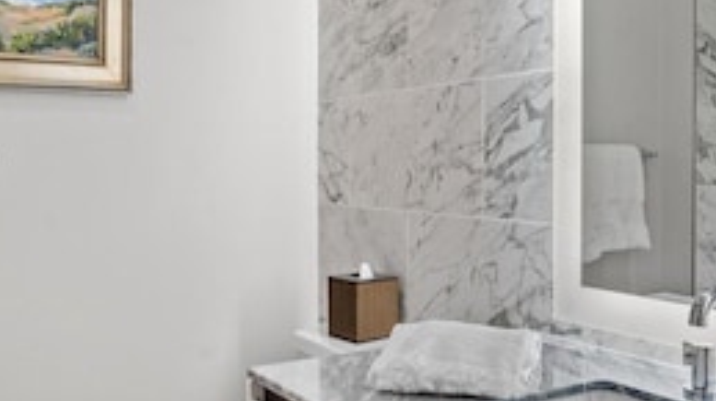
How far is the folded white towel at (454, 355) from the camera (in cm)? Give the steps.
Opposite edges: (373, 358), (542, 367)
Actual span: about 26.2 cm
Span in pixels = sqrt((542 - 373)^2 + (367 - 358)^2) = 169 px
Focal length: about 860 px
Depth = focal length * actual span / span in pixels = 860 * 26.2 / 169 = 133.3 cm
